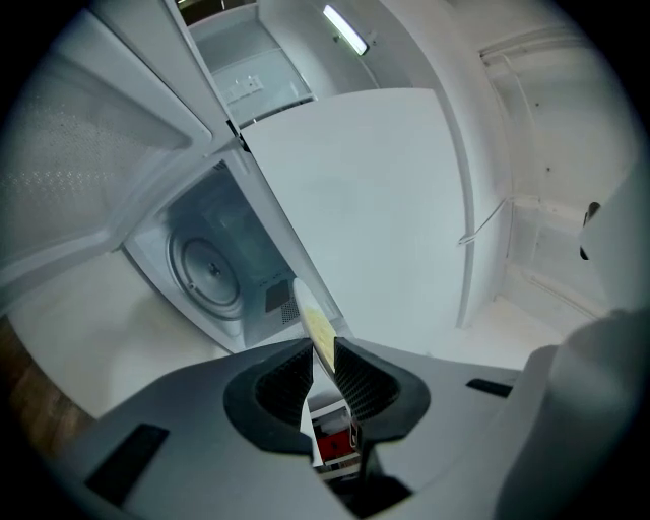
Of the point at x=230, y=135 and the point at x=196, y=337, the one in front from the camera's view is the point at x=230, y=135.
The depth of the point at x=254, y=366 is 6cm.
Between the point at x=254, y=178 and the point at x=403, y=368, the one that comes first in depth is the point at x=403, y=368.
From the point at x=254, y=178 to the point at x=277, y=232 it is 8cm.
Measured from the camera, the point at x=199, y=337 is 25cm away.
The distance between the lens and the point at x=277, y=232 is 21cm.
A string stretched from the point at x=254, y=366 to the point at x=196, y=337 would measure 31cm.
